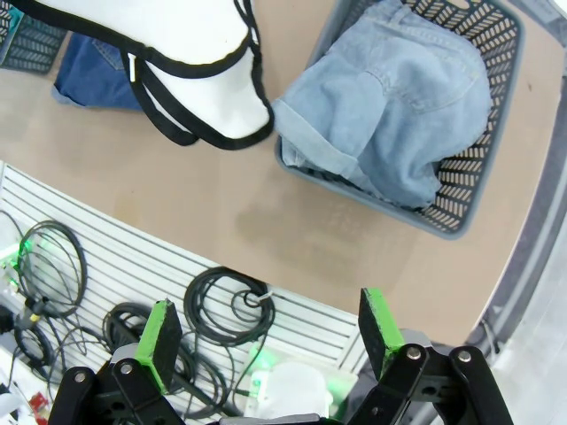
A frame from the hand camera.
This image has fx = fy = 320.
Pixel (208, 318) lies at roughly 627 mm from the camera.
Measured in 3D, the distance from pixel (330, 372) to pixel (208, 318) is 283 mm.
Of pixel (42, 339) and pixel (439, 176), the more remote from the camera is pixel (42, 339).
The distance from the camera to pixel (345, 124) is 283 mm.
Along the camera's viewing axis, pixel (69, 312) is 644 mm out.
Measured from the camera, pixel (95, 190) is 450 mm away.
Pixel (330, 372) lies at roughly 634 mm from the camera.
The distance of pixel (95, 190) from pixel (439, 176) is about 514 mm.
